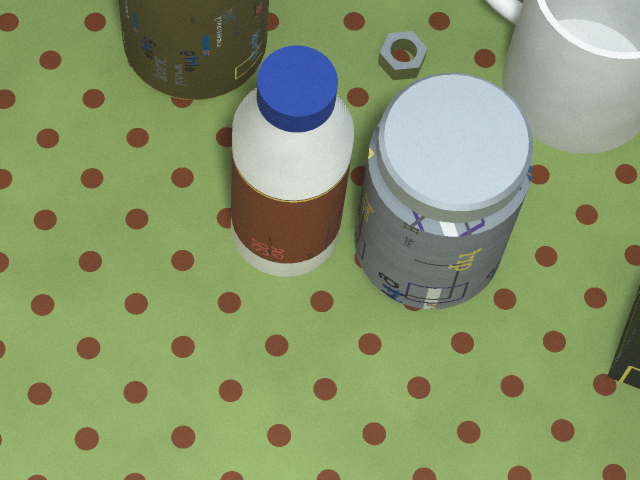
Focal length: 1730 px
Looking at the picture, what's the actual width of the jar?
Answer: 6.3 centimetres
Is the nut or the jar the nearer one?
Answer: the jar
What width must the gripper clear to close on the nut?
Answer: 2.0 centimetres
